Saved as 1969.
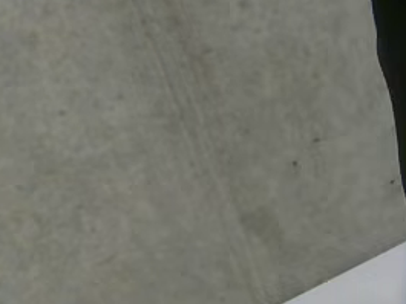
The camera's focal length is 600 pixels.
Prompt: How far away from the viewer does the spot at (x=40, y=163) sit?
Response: Roughly 65.1 cm

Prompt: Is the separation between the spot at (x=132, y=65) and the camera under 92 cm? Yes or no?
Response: Yes

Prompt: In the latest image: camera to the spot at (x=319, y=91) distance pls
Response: Roughly 75.0 cm

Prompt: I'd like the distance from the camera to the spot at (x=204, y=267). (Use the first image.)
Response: Roughly 71.6 cm

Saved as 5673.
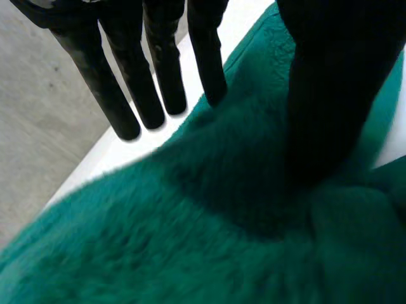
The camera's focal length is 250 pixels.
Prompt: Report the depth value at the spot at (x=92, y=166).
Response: Roughly 48.1 cm

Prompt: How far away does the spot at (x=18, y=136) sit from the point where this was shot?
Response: Roughly 51.0 cm

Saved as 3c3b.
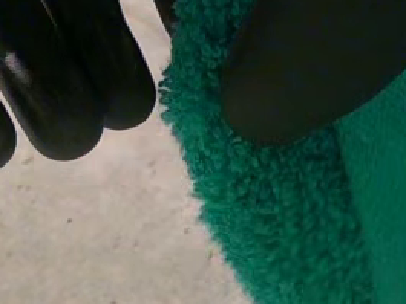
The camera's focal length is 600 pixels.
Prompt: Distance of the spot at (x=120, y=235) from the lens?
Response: Roughly 57.2 cm

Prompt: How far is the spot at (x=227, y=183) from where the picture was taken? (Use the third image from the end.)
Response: Roughly 72.0 cm

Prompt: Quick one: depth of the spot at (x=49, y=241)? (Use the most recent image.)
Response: Roughly 57.6 cm

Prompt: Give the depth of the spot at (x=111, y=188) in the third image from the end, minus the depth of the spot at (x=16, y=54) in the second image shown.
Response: 17.0 cm

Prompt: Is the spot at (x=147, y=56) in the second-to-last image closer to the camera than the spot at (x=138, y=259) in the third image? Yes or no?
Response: No

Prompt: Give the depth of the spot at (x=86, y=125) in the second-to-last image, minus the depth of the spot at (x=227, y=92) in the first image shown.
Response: -12.6 cm

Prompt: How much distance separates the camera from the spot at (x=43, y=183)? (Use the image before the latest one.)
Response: Roughly 53.8 cm

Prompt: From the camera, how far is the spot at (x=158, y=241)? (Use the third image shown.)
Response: Roughly 56.6 cm

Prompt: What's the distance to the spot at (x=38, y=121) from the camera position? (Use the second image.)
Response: Roughly 53.1 cm

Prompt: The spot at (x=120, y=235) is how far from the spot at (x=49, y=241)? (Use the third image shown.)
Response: Roughly 7.1 cm

